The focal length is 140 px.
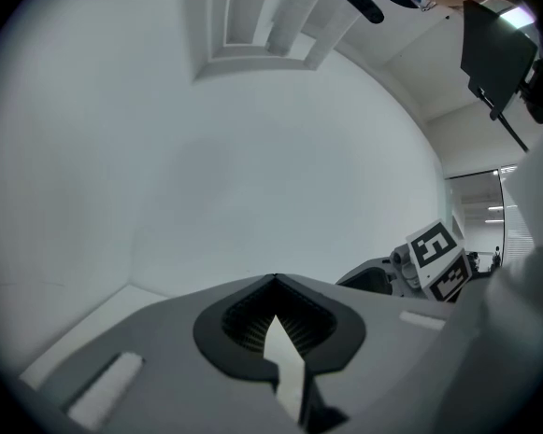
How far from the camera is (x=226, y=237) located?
43.2cm

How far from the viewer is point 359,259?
0.579m

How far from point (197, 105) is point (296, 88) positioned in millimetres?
429

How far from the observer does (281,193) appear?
47.3cm

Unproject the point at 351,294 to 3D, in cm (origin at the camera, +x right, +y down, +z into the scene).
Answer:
(4.6, 4.6, 7.0)

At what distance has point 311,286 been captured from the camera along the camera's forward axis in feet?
0.281

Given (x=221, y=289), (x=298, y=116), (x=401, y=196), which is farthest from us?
(x=401, y=196)

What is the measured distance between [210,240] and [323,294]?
40.9 cm

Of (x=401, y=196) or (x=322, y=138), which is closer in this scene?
(x=322, y=138)

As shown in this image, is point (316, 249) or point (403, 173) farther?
point (403, 173)

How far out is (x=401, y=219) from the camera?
0.690 metres

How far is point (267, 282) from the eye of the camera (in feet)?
0.319

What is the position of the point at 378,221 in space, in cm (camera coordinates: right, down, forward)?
(54.3, 3.0, 61.4)

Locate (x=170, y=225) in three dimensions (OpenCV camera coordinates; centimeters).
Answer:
(-30.8, 2.9, 38.4)

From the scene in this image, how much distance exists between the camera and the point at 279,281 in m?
0.098

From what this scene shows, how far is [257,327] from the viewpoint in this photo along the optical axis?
0.088 metres

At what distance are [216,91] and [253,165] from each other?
13.06 inches

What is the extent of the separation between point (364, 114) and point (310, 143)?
0.500 meters

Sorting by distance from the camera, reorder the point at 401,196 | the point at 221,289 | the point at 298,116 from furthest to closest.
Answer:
the point at 401,196, the point at 298,116, the point at 221,289

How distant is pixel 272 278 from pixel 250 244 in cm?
36.0

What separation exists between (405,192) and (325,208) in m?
0.712

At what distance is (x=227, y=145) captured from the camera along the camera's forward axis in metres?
0.420

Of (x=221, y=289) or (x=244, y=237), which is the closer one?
(x=221, y=289)
